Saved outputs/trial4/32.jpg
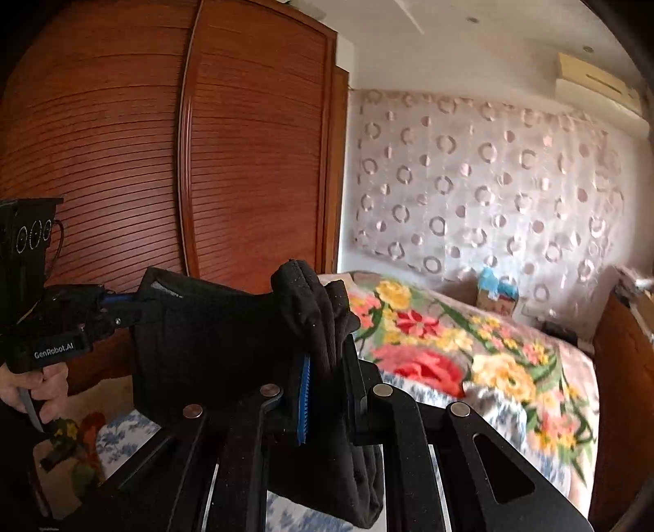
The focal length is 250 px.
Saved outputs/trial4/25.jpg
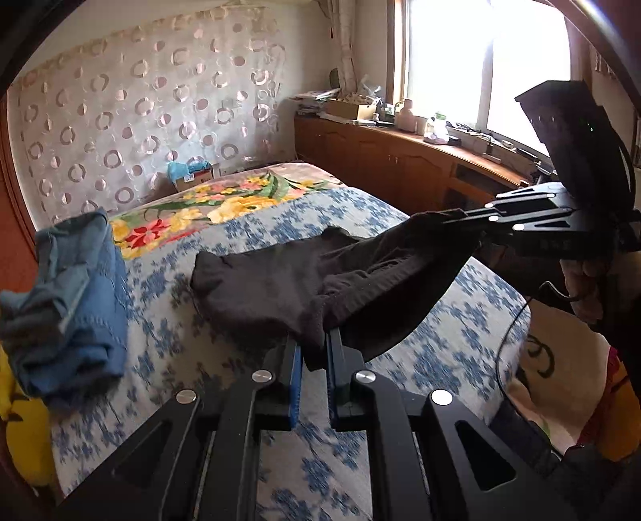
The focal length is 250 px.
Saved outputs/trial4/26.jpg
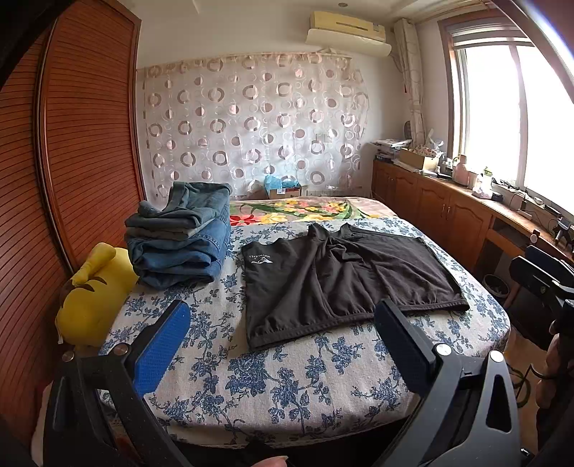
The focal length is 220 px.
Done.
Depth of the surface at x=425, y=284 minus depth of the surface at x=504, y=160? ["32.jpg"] Approximately 716 mm.
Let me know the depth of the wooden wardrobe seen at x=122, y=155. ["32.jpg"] Approximately 501 mm.
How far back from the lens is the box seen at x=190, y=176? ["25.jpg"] Approximately 1530 mm.
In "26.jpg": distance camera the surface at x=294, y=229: Approximately 543 mm.
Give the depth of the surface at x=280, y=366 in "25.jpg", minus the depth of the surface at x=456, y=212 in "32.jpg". -1568 mm.
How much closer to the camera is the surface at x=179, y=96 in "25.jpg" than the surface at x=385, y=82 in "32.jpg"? 328 mm.
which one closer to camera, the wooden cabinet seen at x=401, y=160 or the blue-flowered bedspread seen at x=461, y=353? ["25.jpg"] The blue-flowered bedspread.
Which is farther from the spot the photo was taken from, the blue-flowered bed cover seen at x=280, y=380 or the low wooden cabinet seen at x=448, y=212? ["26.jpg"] The low wooden cabinet.
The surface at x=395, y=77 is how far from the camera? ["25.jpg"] Approximately 1368 mm.
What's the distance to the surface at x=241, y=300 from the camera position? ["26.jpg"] Approximately 328 mm.
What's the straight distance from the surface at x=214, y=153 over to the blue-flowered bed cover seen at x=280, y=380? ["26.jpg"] Approximately 2063 mm.
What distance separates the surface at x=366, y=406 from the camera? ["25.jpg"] Approximately 67 mm.
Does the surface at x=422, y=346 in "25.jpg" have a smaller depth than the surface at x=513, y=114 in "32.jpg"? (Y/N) Y.
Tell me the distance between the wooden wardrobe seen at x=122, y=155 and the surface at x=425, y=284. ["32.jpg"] Approximately 2087 mm.
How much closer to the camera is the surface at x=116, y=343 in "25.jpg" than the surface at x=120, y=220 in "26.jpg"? 672 mm.
